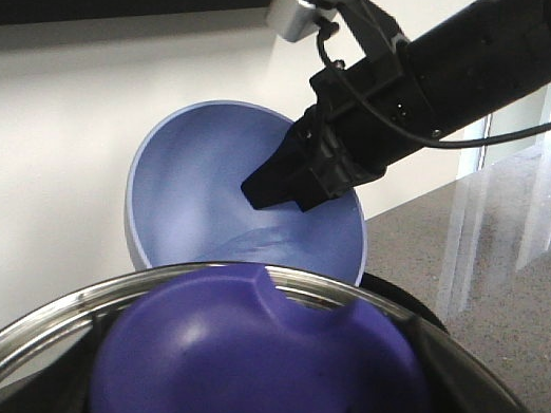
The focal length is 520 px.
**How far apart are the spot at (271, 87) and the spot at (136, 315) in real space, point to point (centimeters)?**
Approximately 46.2 cm.

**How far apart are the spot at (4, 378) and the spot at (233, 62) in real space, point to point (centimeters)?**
Approximately 39.7 cm.

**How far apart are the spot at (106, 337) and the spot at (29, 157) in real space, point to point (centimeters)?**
Approximately 36.0 cm.

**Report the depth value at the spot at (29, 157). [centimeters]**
40.5 cm.

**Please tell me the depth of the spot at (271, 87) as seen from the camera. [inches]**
I'd estimate 21.0 in.

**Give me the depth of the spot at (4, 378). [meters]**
Estimated at 0.144 m.

